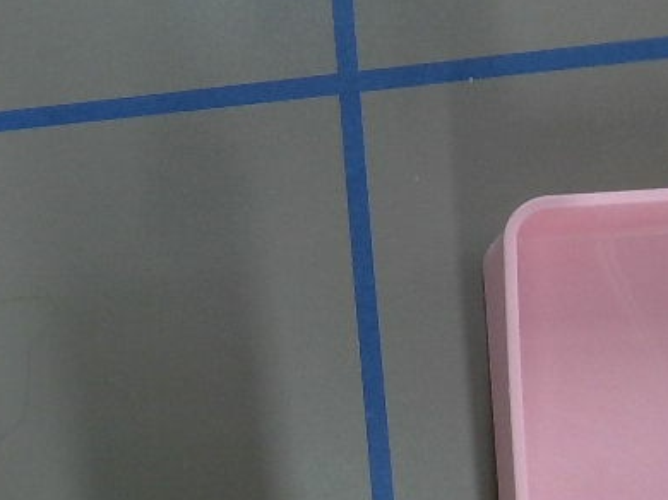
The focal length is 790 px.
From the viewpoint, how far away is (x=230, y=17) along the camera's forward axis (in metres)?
0.384

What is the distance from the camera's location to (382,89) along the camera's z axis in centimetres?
38.2

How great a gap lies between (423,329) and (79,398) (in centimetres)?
17.1

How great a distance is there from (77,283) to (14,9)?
14.2 centimetres

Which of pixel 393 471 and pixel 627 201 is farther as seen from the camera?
pixel 393 471

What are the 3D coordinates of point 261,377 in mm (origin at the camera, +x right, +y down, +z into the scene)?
(-35, 61, 378)

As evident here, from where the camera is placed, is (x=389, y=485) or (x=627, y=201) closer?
(x=627, y=201)

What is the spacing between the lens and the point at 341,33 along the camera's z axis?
383 millimetres

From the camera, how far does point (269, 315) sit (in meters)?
0.379

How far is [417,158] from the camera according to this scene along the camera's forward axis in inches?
14.96

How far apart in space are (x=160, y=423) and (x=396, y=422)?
11.4 cm

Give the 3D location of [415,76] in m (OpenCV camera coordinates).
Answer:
(0.038, -0.082, 0.381)

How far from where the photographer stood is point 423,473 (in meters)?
0.375

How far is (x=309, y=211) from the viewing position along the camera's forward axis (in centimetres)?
38.0

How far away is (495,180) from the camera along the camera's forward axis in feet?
1.243

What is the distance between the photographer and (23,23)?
38.6 centimetres

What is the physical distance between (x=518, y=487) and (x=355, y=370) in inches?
4.60

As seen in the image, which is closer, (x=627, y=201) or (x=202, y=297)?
(x=627, y=201)

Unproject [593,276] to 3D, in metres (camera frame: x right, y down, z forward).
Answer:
(0.117, 0.012, 0.374)

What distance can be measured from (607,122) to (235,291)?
0.189 meters

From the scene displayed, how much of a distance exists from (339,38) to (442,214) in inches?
3.83
